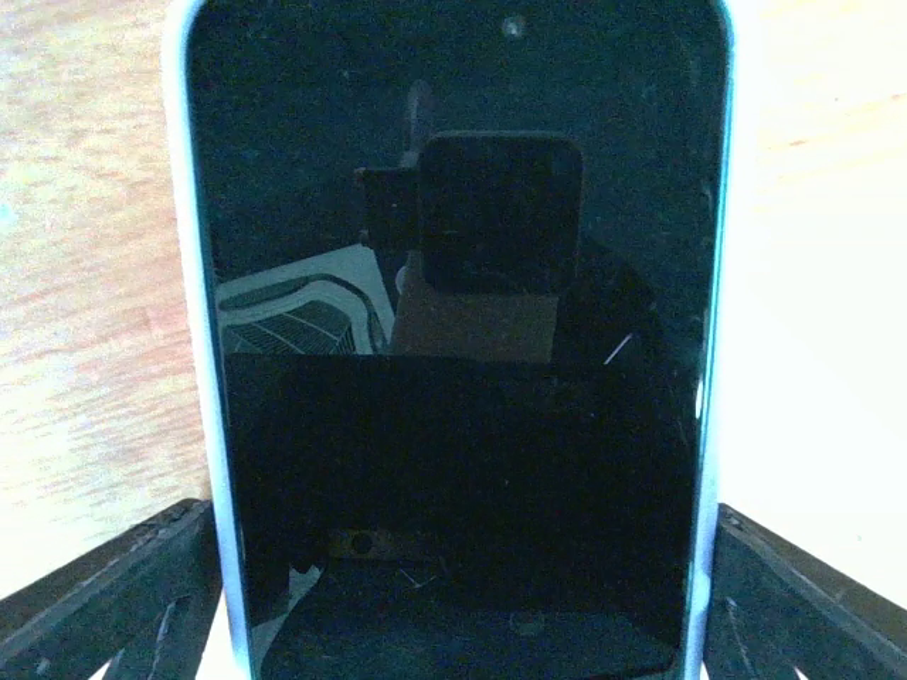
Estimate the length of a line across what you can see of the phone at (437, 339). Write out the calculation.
Real size ≈ 7.5 cm
Edges: (193, 339), (713, 339)
Size in the image = 713 − 193 = 520 px
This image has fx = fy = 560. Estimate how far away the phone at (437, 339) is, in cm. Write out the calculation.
Distance from the camera = focal length × real size ÷ size in the image = 560 × 7.5 ÷ 520 = 8.1 cm
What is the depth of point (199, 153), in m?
0.074
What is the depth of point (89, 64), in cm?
8.1
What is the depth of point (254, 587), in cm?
8.8
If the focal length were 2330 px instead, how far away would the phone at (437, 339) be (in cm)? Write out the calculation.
Distance from the camera = focal length × real size ÷ size in the image = 2330 × 7.5 ÷ 520 = 33.6 cm
